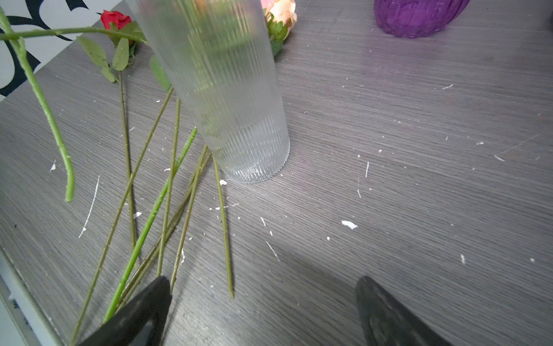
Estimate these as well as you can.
Input: With 12 o'clock as straight ahead, which is closer to the direction of the purple-blue vase for a viewer at the camera looking where it looks: 3 o'clock or 9 o'clock?
Output: 3 o'clock
Input: To keep a napkin apart from the purple-blue vase, which side of the photo, right or left, should it be placed on?
Output: left
